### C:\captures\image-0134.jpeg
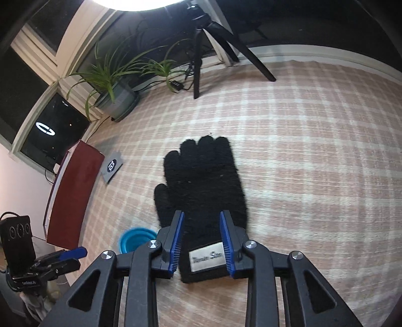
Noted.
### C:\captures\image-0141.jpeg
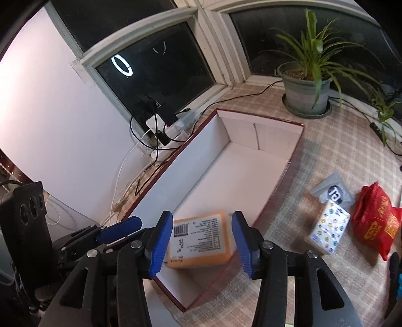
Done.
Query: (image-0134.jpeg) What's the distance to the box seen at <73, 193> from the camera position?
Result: around 31.7 cm
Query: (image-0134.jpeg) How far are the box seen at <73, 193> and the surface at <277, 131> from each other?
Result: around 48.9 cm
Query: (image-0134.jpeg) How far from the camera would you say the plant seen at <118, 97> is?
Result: around 41.8 cm
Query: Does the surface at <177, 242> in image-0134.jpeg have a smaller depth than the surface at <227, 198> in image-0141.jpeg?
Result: yes
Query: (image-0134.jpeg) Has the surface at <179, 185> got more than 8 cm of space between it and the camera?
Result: yes
